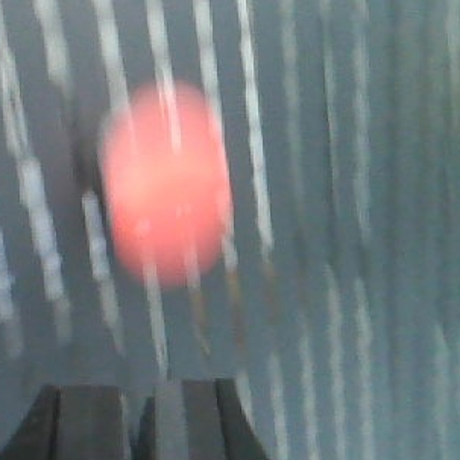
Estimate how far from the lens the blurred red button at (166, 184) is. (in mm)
approx. 203 mm
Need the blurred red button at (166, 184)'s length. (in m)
approx. 0.066 m
